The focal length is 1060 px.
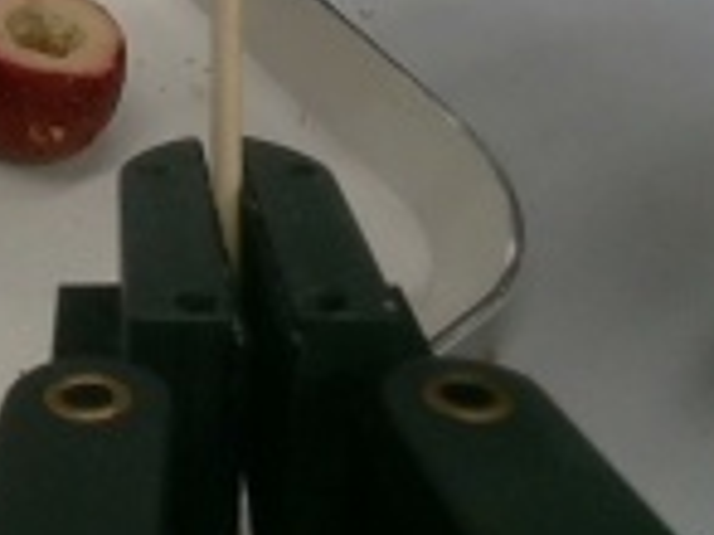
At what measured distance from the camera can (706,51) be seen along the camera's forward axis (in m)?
0.287

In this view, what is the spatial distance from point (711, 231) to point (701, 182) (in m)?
0.015

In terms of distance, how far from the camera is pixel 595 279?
0.712 ft

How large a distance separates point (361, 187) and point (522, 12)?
0.089 metres

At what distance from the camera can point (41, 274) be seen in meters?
0.161

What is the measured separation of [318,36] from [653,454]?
3.71 inches

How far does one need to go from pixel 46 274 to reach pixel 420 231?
0.072 metres

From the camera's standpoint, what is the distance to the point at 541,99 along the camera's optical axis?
0.813ft

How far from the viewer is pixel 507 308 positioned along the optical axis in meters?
0.203

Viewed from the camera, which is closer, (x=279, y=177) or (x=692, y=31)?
(x=279, y=177)

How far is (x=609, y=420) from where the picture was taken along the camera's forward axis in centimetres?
19.6

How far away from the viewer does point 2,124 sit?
16.2 cm

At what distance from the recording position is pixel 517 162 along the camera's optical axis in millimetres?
231

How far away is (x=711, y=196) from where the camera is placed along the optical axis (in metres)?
0.249

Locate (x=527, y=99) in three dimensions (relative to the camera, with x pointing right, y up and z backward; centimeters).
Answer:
(3.6, 3.8, -24.6)

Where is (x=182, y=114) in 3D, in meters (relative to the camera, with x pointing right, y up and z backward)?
(-0.033, 0.029, -0.196)

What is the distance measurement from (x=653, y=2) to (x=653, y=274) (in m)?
0.100

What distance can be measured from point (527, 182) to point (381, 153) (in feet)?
0.122

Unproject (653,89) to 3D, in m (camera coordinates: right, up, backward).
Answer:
(0.067, 0.042, -0.267)
